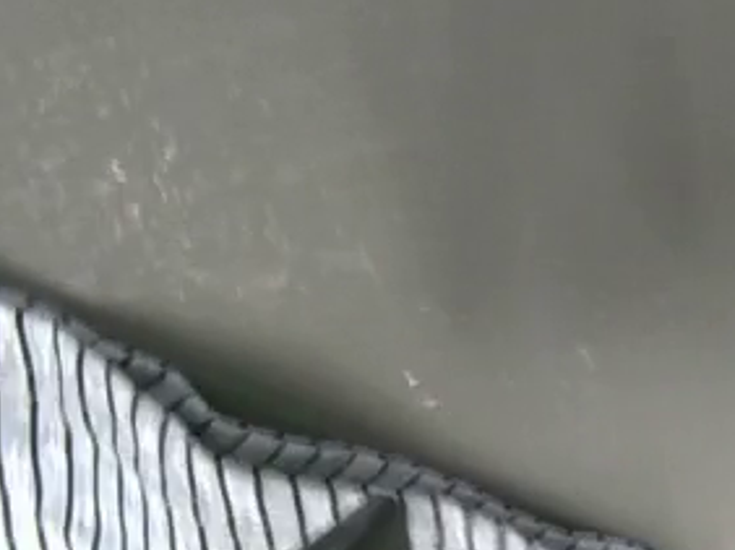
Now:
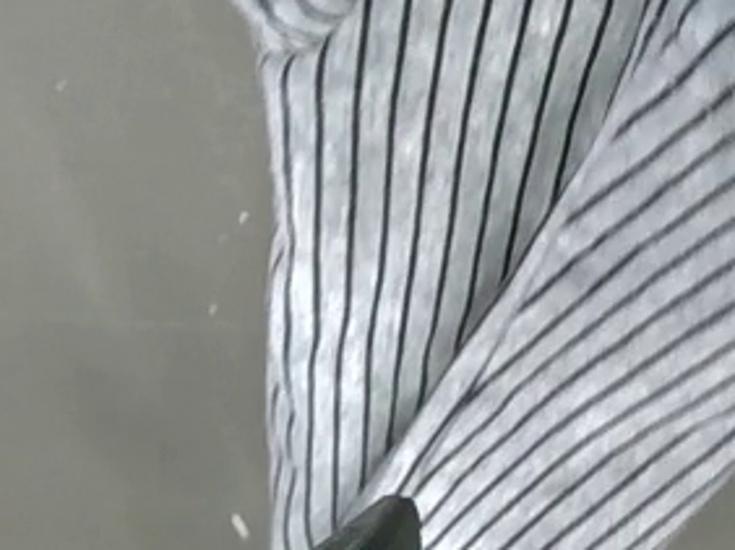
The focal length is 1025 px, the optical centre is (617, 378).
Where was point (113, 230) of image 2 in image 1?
out of view
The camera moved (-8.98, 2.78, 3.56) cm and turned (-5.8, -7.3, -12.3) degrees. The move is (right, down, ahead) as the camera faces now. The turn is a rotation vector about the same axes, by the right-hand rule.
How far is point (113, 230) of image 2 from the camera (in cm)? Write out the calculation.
Match in image 1: out of view, so can't triangulate
Depth ≈ 23.3 cm
